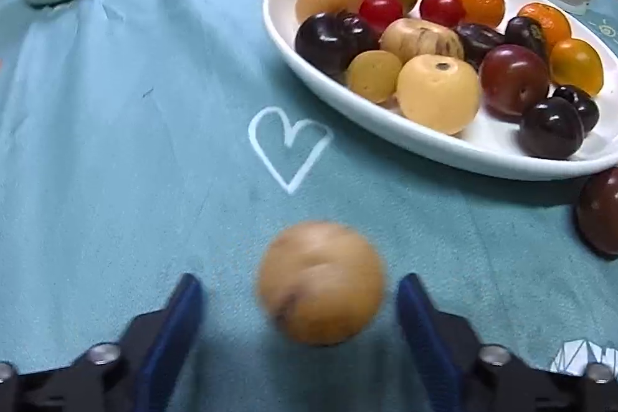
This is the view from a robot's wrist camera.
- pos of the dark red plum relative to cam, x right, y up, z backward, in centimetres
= 13.5, -1.3, -12.2
